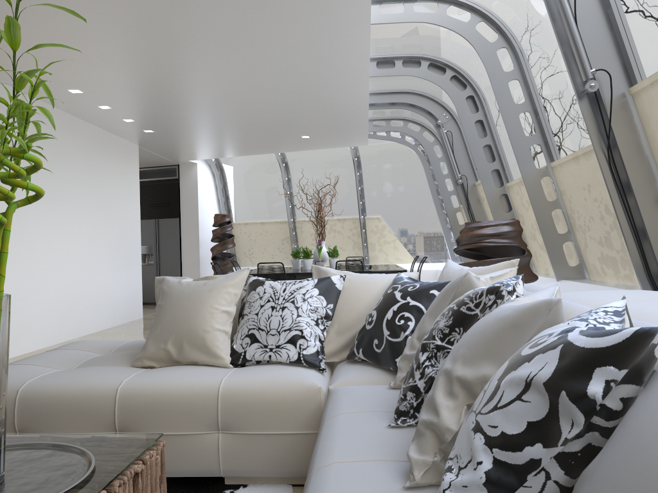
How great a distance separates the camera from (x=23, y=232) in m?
6.30

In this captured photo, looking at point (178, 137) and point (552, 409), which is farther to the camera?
point (178, 137)

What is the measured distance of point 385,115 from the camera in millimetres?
9396

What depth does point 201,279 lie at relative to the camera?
3146 mm

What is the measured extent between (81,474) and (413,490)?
952 millimetres

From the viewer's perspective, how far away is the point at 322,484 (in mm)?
1395

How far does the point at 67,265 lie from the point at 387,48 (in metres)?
4.72

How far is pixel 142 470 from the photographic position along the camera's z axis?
1.79 meters

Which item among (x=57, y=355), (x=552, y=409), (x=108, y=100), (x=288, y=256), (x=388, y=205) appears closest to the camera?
(x=552, y=409)

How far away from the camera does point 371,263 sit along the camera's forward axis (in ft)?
39.4

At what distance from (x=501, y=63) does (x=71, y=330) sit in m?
5.95

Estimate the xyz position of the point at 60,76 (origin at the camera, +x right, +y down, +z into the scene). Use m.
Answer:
(-2.75, -1.74, 5.84)

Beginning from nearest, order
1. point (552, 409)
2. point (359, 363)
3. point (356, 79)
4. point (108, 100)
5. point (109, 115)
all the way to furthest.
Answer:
point (552, 409), point (359, 363), point (356, 79), point (108, 100), point (109, 115)

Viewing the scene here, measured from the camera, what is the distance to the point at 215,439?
8.10ft

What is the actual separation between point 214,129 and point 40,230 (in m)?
2.95

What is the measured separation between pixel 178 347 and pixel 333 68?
3848 mm

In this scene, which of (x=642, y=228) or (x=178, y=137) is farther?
(x=178, y=137)

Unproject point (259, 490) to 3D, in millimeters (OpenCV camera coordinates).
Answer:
(-301, 1056, 2461)

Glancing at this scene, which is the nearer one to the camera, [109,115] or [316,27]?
[316,27]

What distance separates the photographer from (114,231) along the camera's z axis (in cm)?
859

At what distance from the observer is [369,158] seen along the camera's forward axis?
11.4 m

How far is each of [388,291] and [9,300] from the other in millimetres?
1684

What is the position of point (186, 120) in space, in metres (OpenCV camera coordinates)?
(-1.98, -1.75, 7.89)
